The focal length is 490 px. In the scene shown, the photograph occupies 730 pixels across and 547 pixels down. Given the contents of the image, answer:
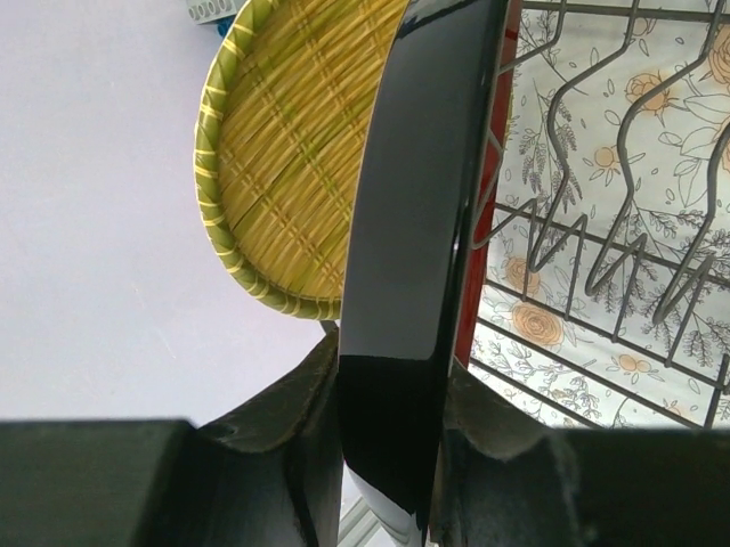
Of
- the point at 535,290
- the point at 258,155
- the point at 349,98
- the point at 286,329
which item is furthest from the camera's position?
the point at 286,329

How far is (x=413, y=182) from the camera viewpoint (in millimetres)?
96

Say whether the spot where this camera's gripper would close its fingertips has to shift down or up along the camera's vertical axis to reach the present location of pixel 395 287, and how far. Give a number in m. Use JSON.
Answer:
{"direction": "up", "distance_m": 0.018}

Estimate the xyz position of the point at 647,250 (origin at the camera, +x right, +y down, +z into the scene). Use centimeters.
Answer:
(15.6, -1.3, 26.2)

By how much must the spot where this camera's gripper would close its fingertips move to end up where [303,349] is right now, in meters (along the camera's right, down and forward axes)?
(-0.070, 0.060, 0.371)

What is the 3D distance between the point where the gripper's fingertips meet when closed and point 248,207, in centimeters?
10.0

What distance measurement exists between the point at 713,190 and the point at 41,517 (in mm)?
275

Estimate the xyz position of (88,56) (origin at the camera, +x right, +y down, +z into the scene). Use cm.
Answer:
(-19.0, -15.0, 34.7)

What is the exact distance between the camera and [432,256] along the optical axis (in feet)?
0.31

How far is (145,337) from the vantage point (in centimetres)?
40.2

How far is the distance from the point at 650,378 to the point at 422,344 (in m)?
0.28

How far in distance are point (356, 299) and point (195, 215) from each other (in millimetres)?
348

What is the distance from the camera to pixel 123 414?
1.308ft

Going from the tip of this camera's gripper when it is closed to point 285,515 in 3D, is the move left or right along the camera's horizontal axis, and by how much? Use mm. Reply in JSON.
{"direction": "left", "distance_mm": 17}

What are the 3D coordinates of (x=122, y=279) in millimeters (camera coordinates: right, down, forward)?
(-185, 5, 383)

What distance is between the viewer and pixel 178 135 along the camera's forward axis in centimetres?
39.8

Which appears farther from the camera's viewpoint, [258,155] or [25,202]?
[25,202]

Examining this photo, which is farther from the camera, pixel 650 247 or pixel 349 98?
pixel 650 247

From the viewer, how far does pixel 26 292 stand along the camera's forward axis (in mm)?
341

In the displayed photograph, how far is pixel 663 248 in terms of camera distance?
0.26 metres

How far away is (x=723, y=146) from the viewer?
21.2 centimetres

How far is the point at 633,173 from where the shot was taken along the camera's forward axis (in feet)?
0.81

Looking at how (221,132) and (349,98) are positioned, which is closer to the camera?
(221,132)

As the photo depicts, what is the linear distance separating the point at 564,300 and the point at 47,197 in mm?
355

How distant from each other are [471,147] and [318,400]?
0.06 m

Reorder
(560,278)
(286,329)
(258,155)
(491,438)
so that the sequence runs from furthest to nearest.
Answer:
(286,329) → (560,278) → (258,155) → (491,438)

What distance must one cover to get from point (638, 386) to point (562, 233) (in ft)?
0.39
